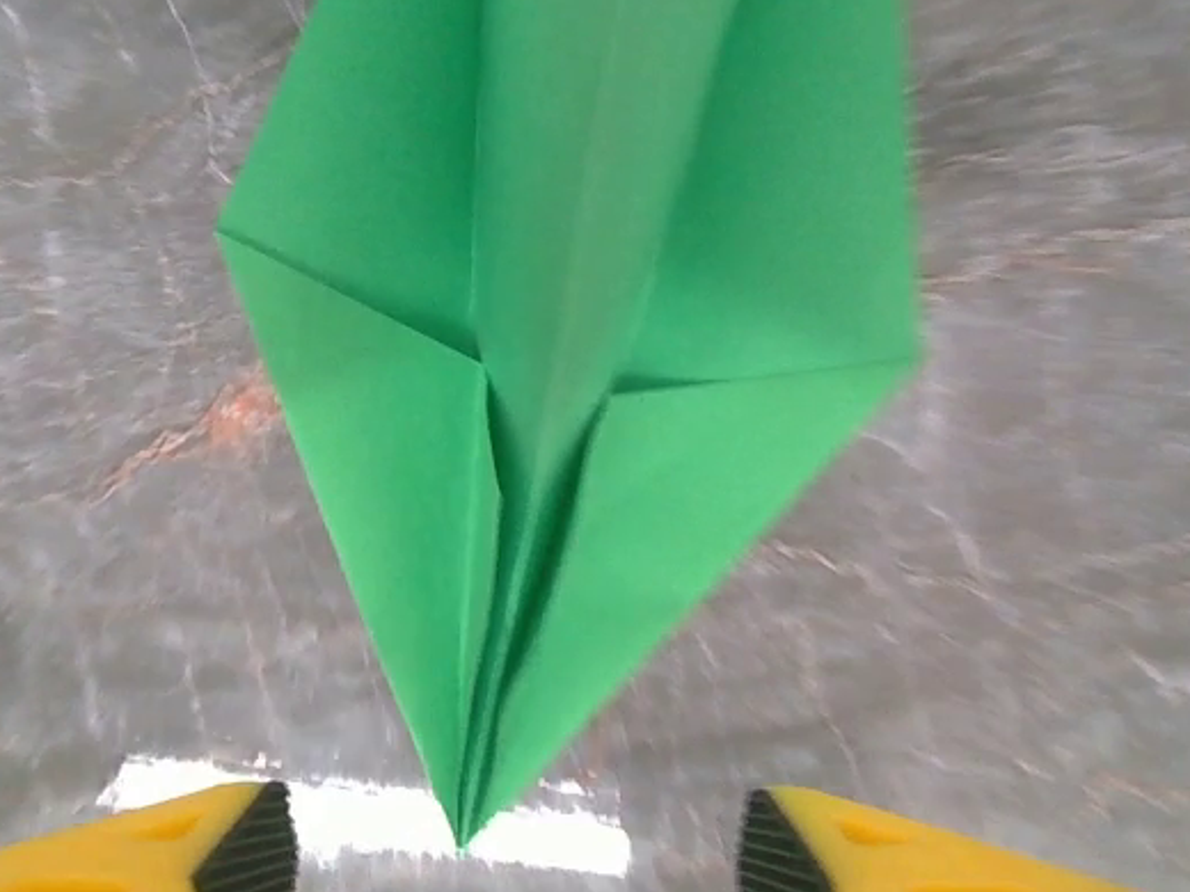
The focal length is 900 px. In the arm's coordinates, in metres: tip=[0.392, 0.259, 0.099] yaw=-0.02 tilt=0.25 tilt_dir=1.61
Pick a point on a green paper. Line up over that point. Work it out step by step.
Green paper: at (568, 213)
Spot straight below the gripper: (523, 609)
Gap right in the picture ≈ 0.007 m
Gap up in the picture ≈ 0.066 m
Picture right, in the arm's axes = (cos(yaw), sin(yaw)) = (cos(-0.02), sin(-0.02)) = (1.000, -0.020)
Picture up, in the arm's axes = (-sin(yaw), cos(yaw)) = (0.020, 1.000)
Move = gap right × picture right + gap up × picture up = 0.007 × (1.000, -0.020) + 0.066 × (0.020, 1.000) = (0.008, 0.066) m
Target = tip + move = (0.392, 0.259) + (0.008, 0.066) = (0.400, 0.325) m
Length of the move = √(0.008² + 0.066²) = 0.066 m
Lined up to begin with (within 0.02 m)? 0.066 ≥ 0.02, so no
